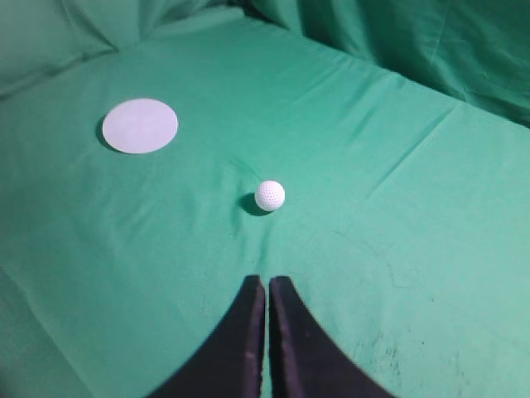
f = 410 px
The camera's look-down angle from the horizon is 49°.
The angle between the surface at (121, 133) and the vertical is 85°.
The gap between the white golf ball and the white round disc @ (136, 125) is 0.20 meters.
